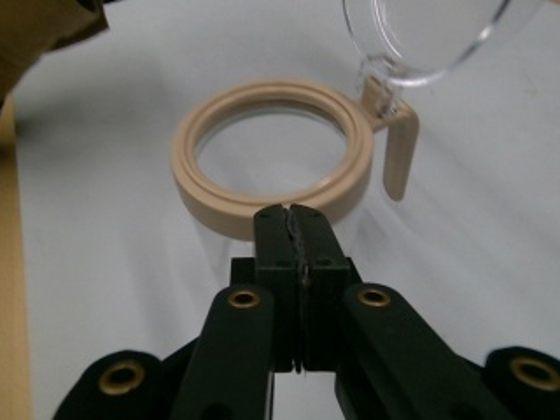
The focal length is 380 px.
Please estimate how far the spot at pixel 16,83 lies from the spot at pixel 158,273. (Unit: inches) A rough figure will do. Number only.
7
Which is nearer in depth, the spot at pixel 72,363 or the spot at pixel 16,83?
spot at pixel 72,363
Tell me which of the spot at pixel 158,273 and the spot at pixel 359,331 is more distant from the lens.
spot at pixel 158,273
The spot at pixel 189,280 from the spot at pixel 378,186, distance? (Unit: inches) A rough figure will do. Number only.
5
From where the camera sits, does the spot at pixel 189,280 lie nearer than the spot at pixel 378,186?
Yep
Quick check: how far is the spot at pixel 359,331 from the spot at pixel 72,363? (Unit: inches) A rough figure will do. Number only.
7
distance camera the spot at pixel 532,25
(Unit: inches) A rough figure will do. Number only.
14
